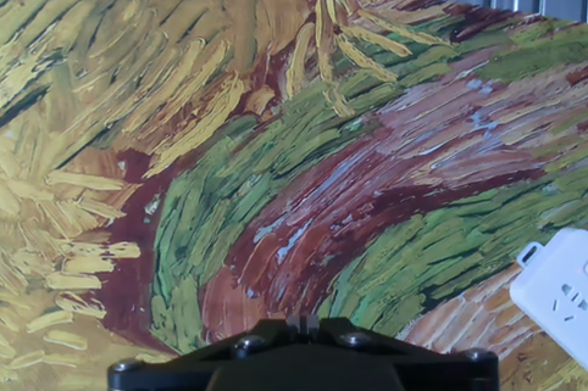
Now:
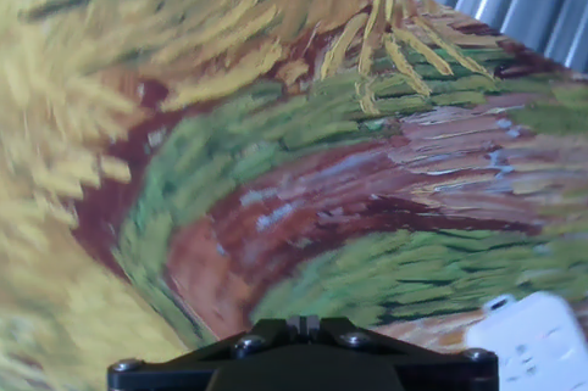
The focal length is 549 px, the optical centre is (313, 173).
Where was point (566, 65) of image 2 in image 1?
[515, 9]
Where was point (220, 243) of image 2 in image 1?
[248, 287]
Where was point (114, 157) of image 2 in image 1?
[119, 240]
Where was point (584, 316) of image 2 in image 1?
out of view
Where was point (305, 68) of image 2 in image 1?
[271, 93]
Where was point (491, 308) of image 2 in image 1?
[523, 260]
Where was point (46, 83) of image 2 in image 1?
[30, 191]
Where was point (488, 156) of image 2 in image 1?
[470, 119]
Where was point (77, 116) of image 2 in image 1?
[70, 210]
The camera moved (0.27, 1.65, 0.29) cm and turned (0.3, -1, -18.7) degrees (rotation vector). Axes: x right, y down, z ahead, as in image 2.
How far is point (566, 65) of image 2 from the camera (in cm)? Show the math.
Match in image 1: (515, 9)
Lens distortion: small
Without the rotation = (515, 9) rotated by (-0.3, 1, 18.7) degrees = (567, 86)
Shift in y = 86 − 65 = 21 px
Pixels from centre = 86 − 173 = -87 px
Depth = (focal length × move down − pixels from centre × move ahead) / shift = (549 × 1.65 − (-87) × 0.29) / 21 = (905.85 − (-25.23)) / 21 = 931.08 / 21 = 44.3 cm
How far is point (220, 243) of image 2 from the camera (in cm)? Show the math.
Match in image 1: (248, 287)
Lens distortion: small
Without the rotation = (248, 287) rotated by (-0.3, 1, 18.7) degrees = (224, 264)
Shift in y = 264 − 243 = 21 px
Pixels from centre = 264 − 173 = 91 px
Depth = (focal length × move down − pixels from centre × move ahead) / shift = (549 × 1.65 − 91 × 0.29) / 21 = (905.85 − 26.39) / 21 = 879.46 / 21 = 41.9 cm
